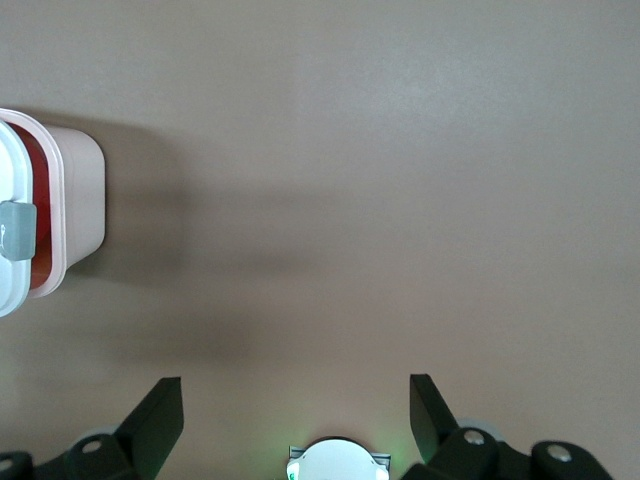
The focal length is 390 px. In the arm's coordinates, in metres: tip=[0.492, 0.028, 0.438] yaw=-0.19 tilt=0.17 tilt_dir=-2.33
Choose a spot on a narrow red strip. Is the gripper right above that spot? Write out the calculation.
Narrow red strip: at (40, 214)
Spot straight below the gripper: (338, 207)
Gap right in the image ≈ -0.348 m
Gap up in the image ≈ 0.018 m
Image right, in the arm's axes = (cos(yaw), sin(yaw)) = (cos(-0.19), sin(-0.19)) = (0.982, -0.189)
Image up, in the arm's axes = (-sin(yaw), cos(yaw)) = (0.189, 0.982)
Move = gap right · image right + gap up · image up = -0.348 · (0.982, -0.189) + 0.018 · (0.189, 0.982) = (-0.338, 0.083) m
New position = tip + move = (0.492, 0.028) + (-0.338, 0.083) = (0.154, 0.111) m
Distance to move = √((-0.338)² + 0.083²) = 0.348 m
Lined up (within 0.02 m)? 0.348 ≥ 0.02, so no
